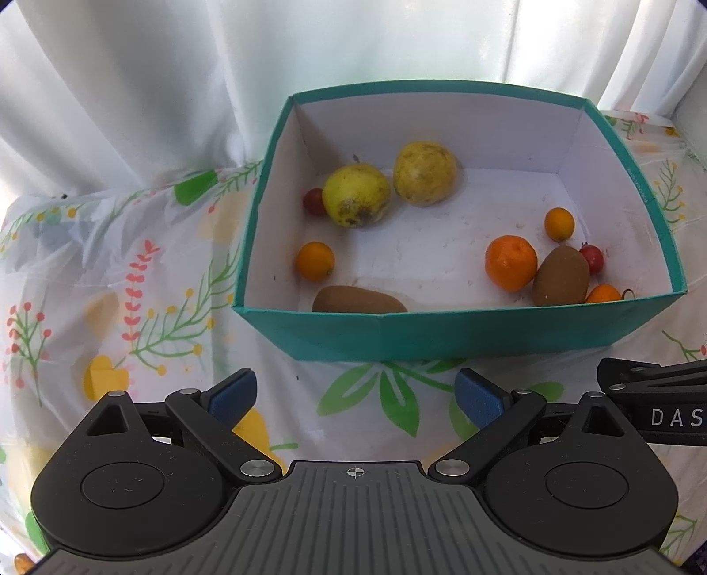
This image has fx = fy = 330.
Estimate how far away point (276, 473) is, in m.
0.058
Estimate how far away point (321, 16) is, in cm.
22.3
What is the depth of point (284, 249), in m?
0.252
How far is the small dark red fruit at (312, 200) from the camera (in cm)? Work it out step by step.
Real size ≈ 2.7 cm
Endpoints: (310, 189), (316, 216)
Apparent size = √((316 - 310)² + (216 - 189)²) = 28 px
Depth = focal length × real size / apparent size = 330 × 2.7 / 28 = 31.8 cm
